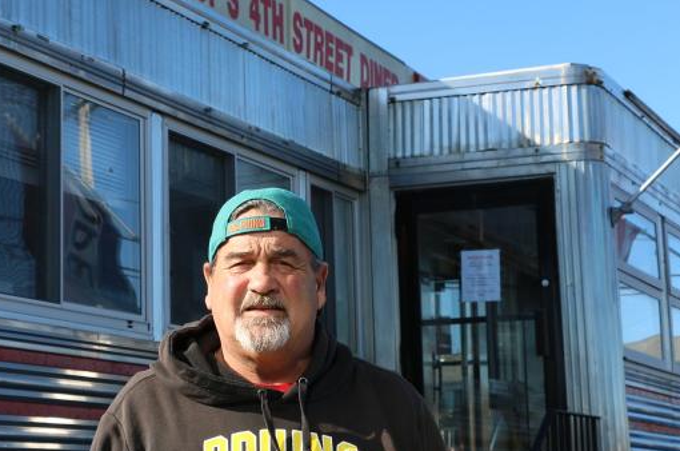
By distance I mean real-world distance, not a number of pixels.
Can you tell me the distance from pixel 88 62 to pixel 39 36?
1.26 feet

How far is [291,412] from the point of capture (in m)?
3.05

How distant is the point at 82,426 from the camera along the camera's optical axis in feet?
22.8

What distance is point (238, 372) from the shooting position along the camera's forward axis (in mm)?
3147

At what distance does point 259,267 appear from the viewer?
313 cm

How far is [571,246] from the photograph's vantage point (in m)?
9.94

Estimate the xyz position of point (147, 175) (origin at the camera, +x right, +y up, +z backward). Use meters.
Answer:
(-0.97, 0.25, -7.79)

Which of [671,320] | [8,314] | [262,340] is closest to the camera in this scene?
[262,340]

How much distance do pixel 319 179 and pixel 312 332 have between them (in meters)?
6.54

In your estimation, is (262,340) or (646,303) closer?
(262,340)

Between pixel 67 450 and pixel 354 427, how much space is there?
3.99m

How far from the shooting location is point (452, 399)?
10.1m

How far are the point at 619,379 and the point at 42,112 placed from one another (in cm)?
440

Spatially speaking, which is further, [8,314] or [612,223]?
[612,223]

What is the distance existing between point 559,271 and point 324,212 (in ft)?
5.04

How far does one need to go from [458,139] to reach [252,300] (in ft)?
23.7

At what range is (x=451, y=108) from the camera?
10.3m

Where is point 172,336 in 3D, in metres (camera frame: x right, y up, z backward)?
(-0.35, -0.23, -3.21)

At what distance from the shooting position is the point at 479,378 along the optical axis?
10.1 m

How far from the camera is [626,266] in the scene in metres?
10.4

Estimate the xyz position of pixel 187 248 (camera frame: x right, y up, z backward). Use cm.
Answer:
(-81, -12, -825)

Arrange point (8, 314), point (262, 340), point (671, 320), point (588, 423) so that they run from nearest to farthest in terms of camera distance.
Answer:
point (262, 340) → point (8, 314) → point (588, 423) → point (671, 320)

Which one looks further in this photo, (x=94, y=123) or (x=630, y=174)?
(x=630, y=174)
